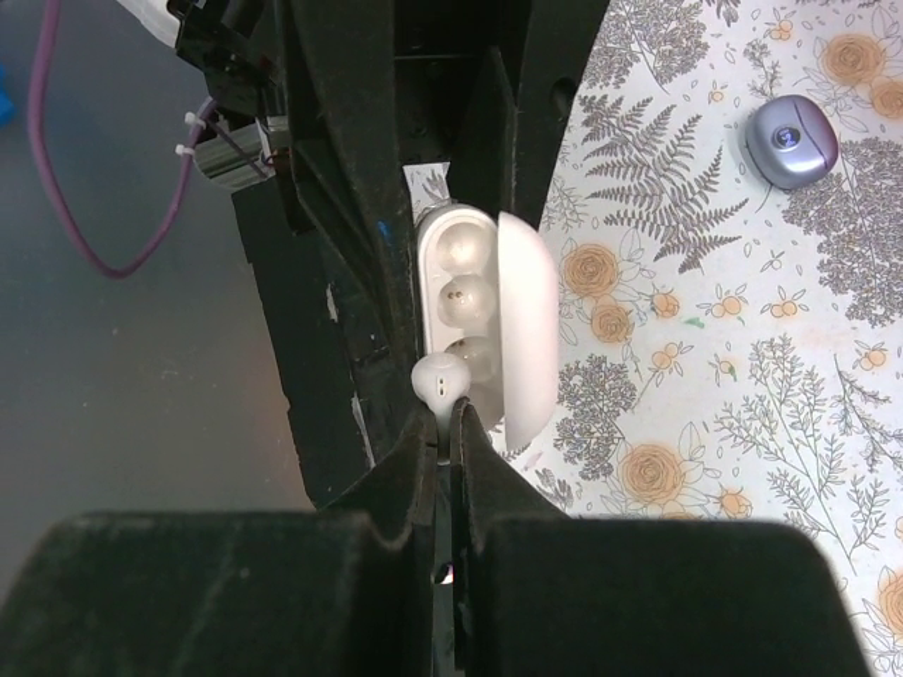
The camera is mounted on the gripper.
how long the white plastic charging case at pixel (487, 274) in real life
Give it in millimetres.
59 millimetres
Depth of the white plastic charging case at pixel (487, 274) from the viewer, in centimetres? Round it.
15 centimetres
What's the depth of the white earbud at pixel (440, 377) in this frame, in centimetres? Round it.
14 centimetres
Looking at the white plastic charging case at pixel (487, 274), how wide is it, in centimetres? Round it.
4 centimetres
